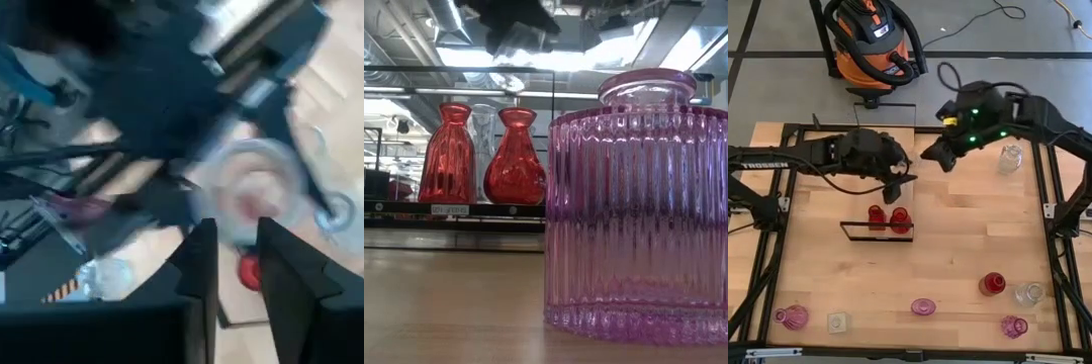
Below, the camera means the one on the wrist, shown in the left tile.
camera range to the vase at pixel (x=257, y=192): 186mm
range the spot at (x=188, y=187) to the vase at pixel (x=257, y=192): 40mm
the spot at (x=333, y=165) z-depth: 420mm
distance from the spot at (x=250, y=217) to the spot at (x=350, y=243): 214mm
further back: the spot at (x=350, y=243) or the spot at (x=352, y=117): the spot at (x=352, y=117)
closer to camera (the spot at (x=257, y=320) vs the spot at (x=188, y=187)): the spot at (x=188, y=187)
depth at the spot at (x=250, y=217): 184mm
